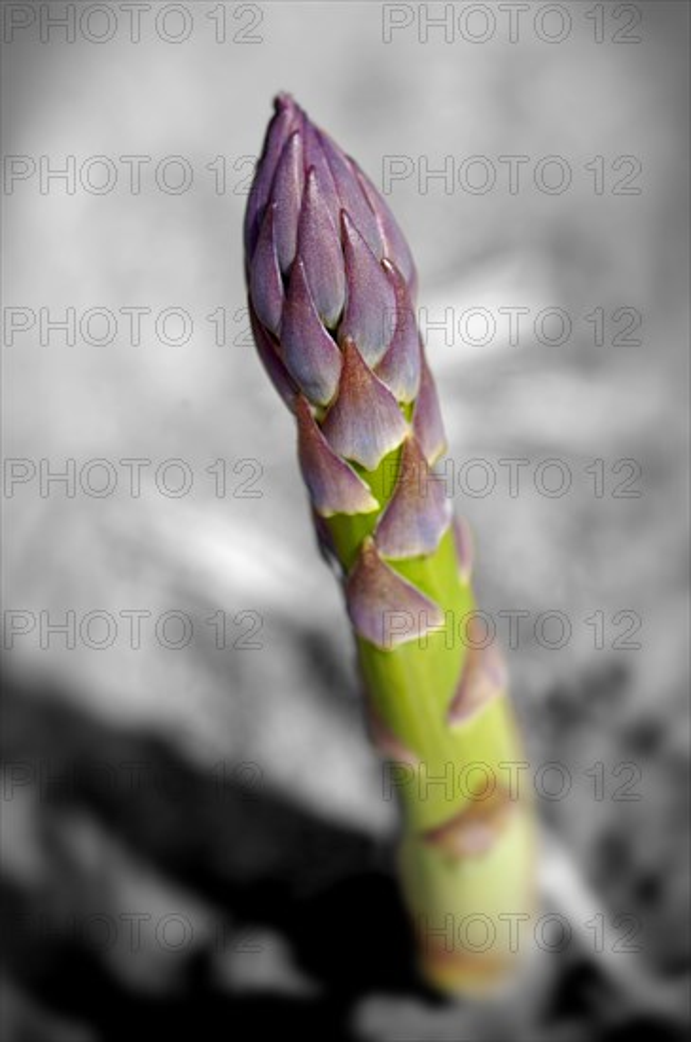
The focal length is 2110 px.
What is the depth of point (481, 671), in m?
0.243
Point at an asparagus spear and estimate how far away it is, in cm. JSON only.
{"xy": [389, 542], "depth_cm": 22.1}
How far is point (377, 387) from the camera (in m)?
0.212
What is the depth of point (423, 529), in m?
0.221
